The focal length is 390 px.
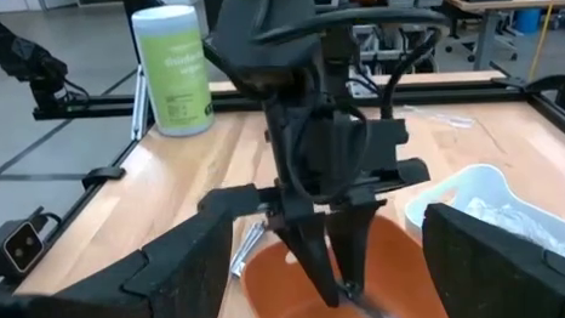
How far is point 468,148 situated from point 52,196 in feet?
6.77

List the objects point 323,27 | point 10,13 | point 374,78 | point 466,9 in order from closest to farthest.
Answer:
point 323,27
point 374,78
point 466,9
point 10,13

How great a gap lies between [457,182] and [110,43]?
4501 mm

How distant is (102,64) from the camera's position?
357.6 centimetres

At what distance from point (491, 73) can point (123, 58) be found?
360.2 cm

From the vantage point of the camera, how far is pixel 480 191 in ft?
1.35

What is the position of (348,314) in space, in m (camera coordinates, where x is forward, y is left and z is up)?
(0.354, -0.059, -0.140)

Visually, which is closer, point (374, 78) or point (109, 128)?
point (374, 78)

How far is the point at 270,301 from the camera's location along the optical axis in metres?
0.34

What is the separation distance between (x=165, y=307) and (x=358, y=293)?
24.9 centimetres

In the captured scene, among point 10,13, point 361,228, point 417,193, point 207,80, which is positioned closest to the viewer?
point 361,228

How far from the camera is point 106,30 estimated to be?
4678 mm

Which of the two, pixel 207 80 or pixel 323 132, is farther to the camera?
pixel 207 80

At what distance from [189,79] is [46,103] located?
1.194ft

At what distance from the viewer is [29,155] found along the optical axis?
243.2 centimetres

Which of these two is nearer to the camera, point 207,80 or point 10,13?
point 207,80

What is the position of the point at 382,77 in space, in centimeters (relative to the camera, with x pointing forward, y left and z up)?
(85.1, -22.0, 18.1)

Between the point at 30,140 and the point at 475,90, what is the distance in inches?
109.69

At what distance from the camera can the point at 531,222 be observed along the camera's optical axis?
373 millimetres

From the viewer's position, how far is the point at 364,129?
0.792 ft

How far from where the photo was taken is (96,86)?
3116 millimetres

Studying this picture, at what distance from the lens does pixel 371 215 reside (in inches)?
11.44

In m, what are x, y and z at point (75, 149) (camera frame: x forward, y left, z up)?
(2.460, 1.300, 0.059)
